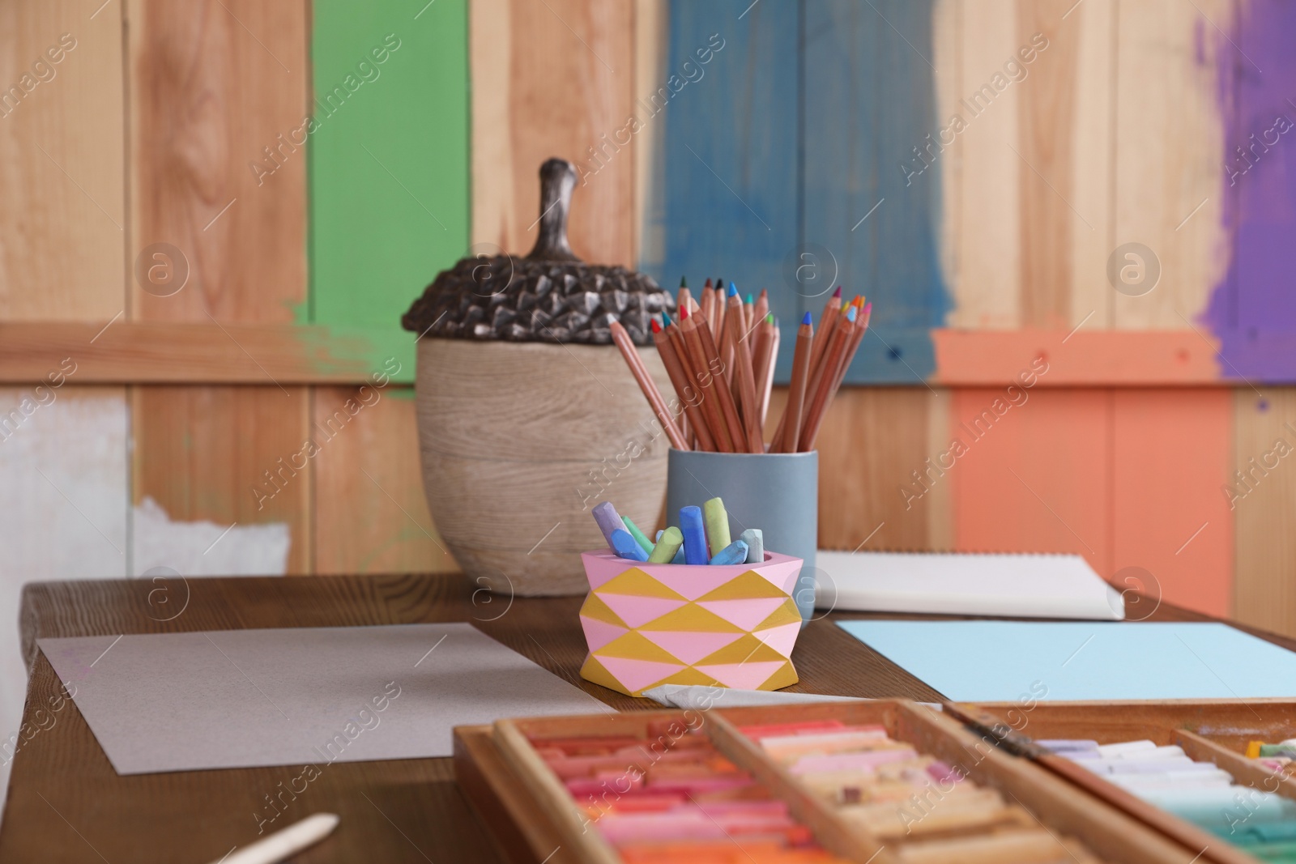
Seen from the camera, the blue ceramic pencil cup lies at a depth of 102.3 cm.
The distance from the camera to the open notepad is 112.9 cm.
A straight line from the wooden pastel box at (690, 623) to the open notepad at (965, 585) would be 29.5 cm long.
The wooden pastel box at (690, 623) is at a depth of 89.7 cm.
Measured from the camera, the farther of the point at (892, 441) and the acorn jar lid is the point at (892, 441).
